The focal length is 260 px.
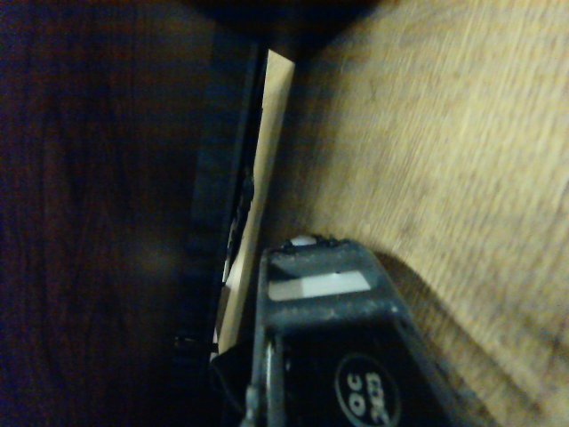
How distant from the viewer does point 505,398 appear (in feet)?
0.168

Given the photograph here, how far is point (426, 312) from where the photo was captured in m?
0.072

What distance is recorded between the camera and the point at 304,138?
0.685ft
